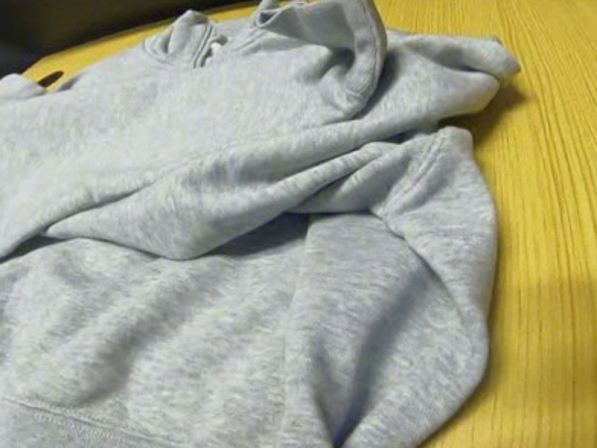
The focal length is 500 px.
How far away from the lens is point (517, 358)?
148 mm

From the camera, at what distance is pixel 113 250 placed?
0.22 metres

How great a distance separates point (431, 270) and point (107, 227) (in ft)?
0.48

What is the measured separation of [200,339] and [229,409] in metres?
0.04

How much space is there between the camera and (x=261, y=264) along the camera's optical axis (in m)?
0.20

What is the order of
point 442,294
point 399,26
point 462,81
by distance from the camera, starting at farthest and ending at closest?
point 399,26
point 462,81
point 442,294

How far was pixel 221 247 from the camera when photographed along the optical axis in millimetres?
207

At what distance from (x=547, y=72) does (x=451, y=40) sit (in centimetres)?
9.3

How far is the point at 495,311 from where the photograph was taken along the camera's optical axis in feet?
0.54

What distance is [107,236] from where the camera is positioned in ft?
0.72

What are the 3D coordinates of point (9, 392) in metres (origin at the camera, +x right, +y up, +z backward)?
(-0.122, -0.074, -0.167)

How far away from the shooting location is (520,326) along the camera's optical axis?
0.16 m

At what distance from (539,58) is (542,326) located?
0.23 m

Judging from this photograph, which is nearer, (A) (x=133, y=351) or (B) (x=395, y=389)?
(B) (x=395, y=389)

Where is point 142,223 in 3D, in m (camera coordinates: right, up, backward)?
(-0.068, 0.002, -0.207)

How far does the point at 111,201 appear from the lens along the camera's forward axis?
0.754 feet

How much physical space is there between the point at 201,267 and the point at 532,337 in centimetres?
13.3

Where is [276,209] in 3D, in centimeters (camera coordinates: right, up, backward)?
(-0.9, 0.7, -19.4)

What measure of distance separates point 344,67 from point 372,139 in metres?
0.06

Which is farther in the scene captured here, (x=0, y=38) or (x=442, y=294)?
(x=0, y=38)

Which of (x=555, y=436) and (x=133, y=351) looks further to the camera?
(x=133, y=351)

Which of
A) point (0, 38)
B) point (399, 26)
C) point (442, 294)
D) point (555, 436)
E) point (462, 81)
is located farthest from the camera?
point (0, 38)

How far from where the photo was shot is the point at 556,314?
155mm
